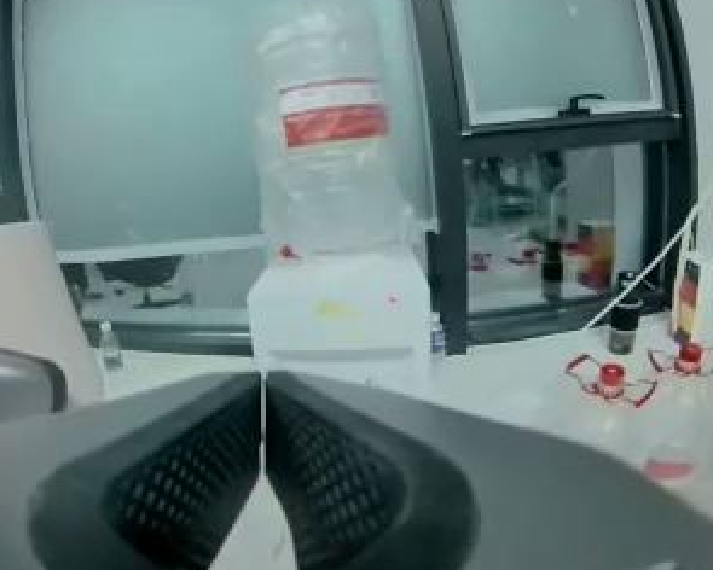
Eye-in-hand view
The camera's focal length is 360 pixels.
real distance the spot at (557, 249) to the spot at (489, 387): 71.4 cm.
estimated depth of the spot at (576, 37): 97.2 cm.
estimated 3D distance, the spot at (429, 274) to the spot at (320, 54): 95.8 cm.
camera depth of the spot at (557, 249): 145.4 cm.
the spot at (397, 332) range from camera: 59.4 cm.
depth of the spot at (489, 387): 105.2 cm.
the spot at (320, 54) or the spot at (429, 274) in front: The spot at (320, 54).
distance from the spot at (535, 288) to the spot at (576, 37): 92.4 cm.
